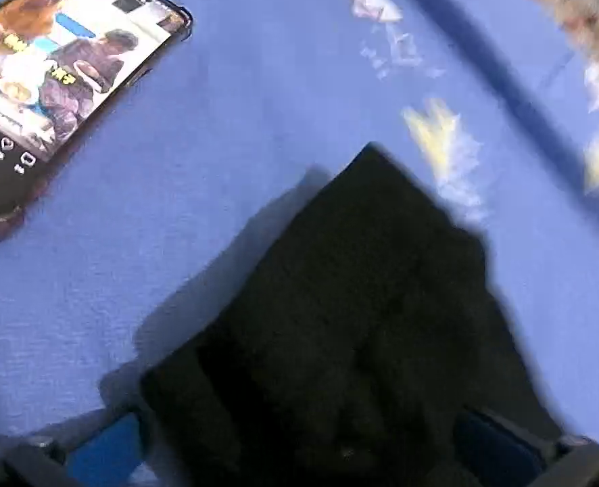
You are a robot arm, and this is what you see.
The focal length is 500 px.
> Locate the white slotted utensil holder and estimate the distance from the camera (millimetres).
Not in this picture.
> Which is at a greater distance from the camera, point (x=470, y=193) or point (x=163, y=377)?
Point (x=470, y=193).
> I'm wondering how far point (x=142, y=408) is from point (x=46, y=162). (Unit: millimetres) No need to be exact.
Approx. 84 mm.
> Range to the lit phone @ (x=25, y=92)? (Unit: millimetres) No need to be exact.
Approx. 152 mm.
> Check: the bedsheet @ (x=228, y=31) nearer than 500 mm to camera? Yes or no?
Yes.
